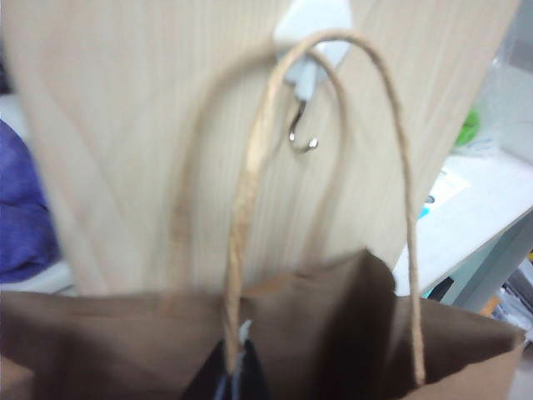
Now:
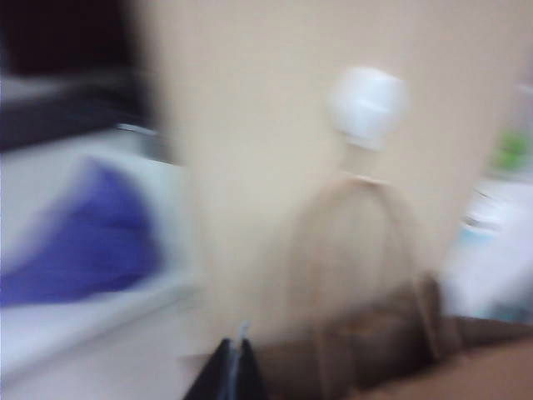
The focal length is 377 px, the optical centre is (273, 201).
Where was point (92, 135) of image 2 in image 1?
out of view
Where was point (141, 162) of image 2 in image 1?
hidden
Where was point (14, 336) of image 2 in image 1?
out of view
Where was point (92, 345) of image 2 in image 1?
out of view
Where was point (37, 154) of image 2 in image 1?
out of view
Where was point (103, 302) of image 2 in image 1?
out of view
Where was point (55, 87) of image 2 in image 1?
out of view
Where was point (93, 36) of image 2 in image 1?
out of view
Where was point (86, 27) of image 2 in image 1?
out of view
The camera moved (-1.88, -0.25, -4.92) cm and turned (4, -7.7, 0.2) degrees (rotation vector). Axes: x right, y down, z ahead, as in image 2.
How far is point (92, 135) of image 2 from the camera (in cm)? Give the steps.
In image 1: out of view, so can't triangulate
Depth by eye ≈ 55.3 cm
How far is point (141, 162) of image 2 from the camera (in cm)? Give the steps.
In image 1: hidden, so can't triangulate
Depth by eye ≈ 50.6 cm
